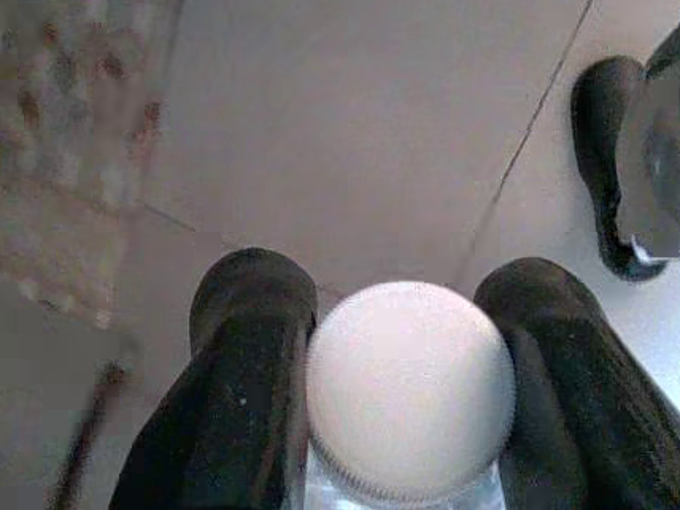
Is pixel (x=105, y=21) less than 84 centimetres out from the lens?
yes

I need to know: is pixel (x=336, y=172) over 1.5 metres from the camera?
no

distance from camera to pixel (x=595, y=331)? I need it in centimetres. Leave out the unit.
7.2

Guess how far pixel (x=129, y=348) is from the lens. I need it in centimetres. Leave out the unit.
77.0

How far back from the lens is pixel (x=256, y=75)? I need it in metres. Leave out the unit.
0.622

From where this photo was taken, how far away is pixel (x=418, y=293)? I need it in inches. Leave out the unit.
3.4

